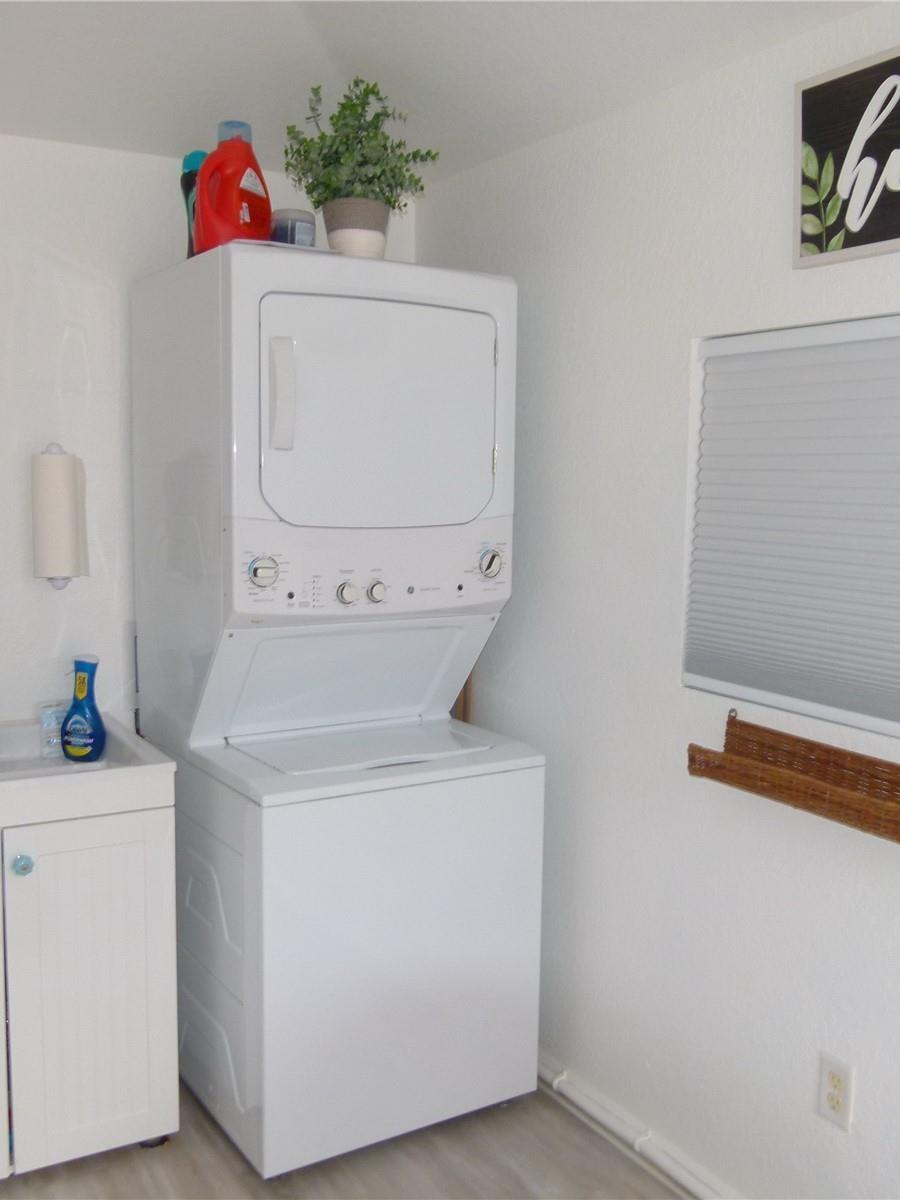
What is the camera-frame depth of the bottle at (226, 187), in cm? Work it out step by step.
Edges: (230, 120), (230, 243)
True size across the view ≈ 26.2 cm
Size in the image = 243 - 120 = 123 px
Focal length ≈ 1150 px
Depth = focal length × true size / size in the image = 1150 × 26.2 / 123 = 245.0 cm
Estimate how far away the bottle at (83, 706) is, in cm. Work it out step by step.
Edges: (83, 657), (83, 762)
True size across the view ≈ 22.8 cm
Size in the image = 762 - 657 = 105 px
Depth = focal length × true size / size in the image = 1150 × 22.8 / 105 = 249.7 cm
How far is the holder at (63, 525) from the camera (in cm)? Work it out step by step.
Edges: (53, 444), (59, 588)
True size across the view ≈ 34.1 cm
Size in the image = √((59 - 53)² + (588 - 444)²) = 144 px
Depth = focal length × true size / size in the image = 1150 × 34.1 / 144 = 272.3 cm
